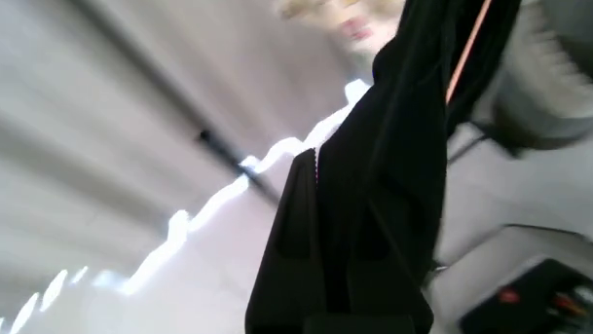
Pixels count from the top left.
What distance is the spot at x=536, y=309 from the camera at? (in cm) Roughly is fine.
approx. 71 cm
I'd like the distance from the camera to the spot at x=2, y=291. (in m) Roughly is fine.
approx. 1.28 m
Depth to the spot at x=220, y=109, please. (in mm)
approx. 1216 mm
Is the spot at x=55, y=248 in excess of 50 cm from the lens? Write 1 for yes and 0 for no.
1
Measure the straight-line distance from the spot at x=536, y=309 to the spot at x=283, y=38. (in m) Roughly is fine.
approx. 1.06 m
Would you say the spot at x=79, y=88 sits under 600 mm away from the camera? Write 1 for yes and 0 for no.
0
